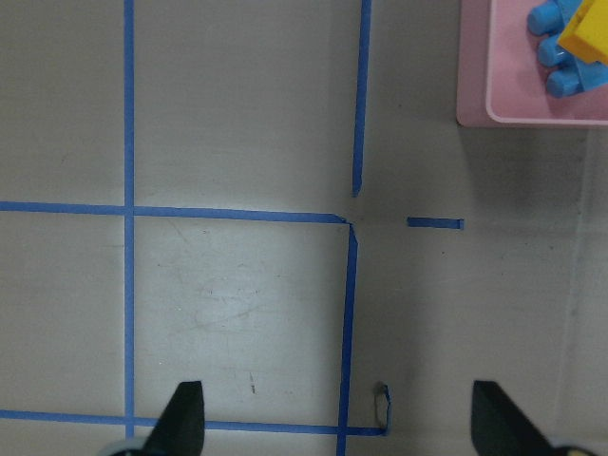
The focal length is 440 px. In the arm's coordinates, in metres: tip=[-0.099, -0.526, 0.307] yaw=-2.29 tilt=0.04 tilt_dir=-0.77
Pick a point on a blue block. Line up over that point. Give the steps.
Blue block: pixel (573, 76)
Going straight down, the gripper lands at: (320, 262)
Error right in the image: about 0.244 m
Error up in the image: about 0.179 m
Image right, in the arm's axes = (cos(yaw), sin(yaw)) = (cos(-2.29), sin(-2.29)) = (-0.659, -0.752)
Image up, in the arm's axes = (-sin(yaw), cos(yaw)) = (0.752, -0.659)
Move = error right * image right + error up * image up = 0.244 * (-0.659, -0.752) + 0.179 * (0.752, -0.659) = (-0.026, -0.301) m
New position = tip + move = (-0.099, -0.526) + (-0.026, -0.301) = (-0.125, -0.827) m
Distance to move = sqrt((-0.026)^2 + (-0.301)^2) = 0.302 m
Lined up before moving (within 0.02 m)? 0.302 >= 0.02, so no
